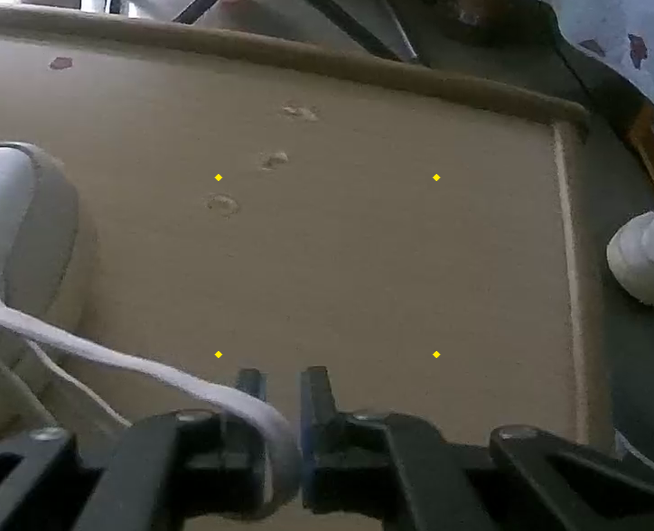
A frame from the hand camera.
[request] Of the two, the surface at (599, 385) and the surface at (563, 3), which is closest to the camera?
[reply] The surface at (599, 385).
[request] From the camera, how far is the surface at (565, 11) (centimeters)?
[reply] About 92.4 cm.
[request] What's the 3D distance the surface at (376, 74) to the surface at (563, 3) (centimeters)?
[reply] About 74.9 cm.
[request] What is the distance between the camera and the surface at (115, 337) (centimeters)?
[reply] About 23.0 cm.
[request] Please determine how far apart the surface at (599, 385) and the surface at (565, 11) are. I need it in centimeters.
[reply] About 84.9 cm.
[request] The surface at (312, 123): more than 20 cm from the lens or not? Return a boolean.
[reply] True
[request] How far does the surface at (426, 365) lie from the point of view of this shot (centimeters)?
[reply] About 23.9 cm.
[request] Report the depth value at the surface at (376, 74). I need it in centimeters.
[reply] About 34.2 cm.
